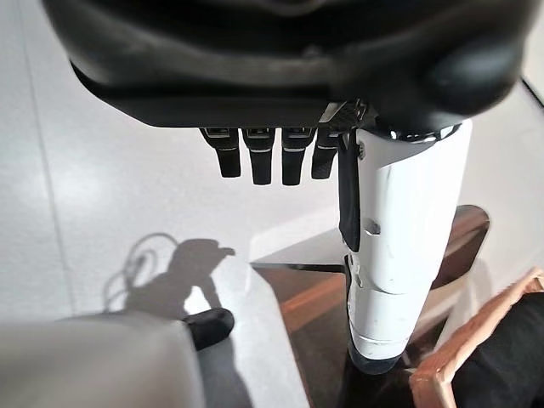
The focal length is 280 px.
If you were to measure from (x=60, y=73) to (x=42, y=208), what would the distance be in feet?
1.09

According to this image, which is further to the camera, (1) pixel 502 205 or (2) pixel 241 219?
(1) pixel 502 205

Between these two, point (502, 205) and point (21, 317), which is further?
point (502, 205)

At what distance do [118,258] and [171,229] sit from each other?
0.12 meters

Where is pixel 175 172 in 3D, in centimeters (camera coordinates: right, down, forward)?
(-25.0, -6.7, 66.0)

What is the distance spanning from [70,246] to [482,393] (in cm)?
69.3

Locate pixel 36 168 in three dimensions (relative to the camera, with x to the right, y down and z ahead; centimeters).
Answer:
(-51.1, -6.6, 57.9)

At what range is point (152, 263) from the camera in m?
0.59

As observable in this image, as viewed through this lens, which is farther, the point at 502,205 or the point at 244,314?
the point at 502,205

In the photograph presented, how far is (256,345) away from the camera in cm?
60.6

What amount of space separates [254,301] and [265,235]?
0.15 meters

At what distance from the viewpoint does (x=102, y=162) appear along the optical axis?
2.034 ft

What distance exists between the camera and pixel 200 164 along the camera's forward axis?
68.4cm

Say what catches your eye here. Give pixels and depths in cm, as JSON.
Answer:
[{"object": "brown box", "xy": [314, 315], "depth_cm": 66.5}]

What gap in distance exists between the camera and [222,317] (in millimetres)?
579

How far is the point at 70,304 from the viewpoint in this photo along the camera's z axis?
52.6 centimetres

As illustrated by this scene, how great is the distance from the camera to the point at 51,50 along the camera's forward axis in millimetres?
662

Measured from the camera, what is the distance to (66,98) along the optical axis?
0.64m
